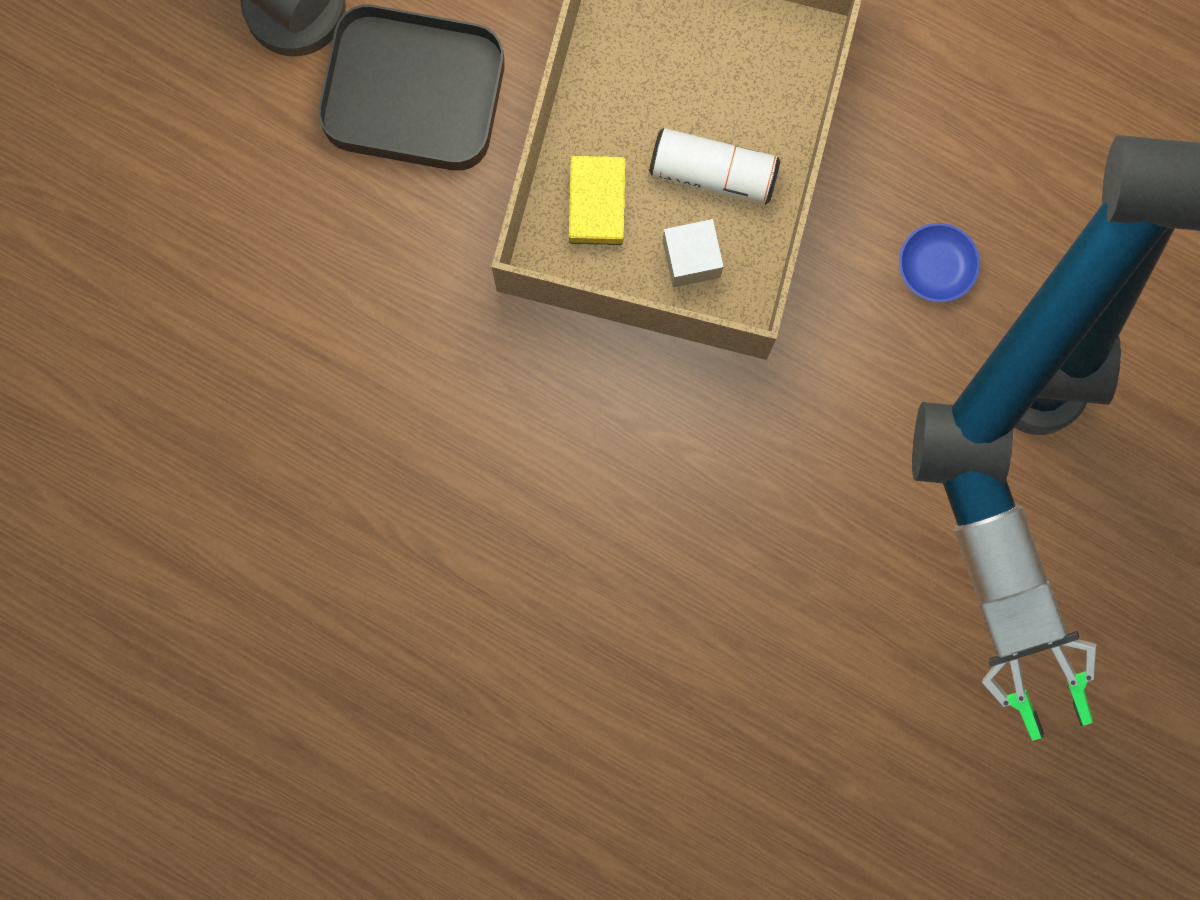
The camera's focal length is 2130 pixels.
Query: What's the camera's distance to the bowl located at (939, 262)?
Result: 7.5 feet
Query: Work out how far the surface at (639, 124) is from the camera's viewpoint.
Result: 7.6 feet
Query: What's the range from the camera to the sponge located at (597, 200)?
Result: 7.5 feet
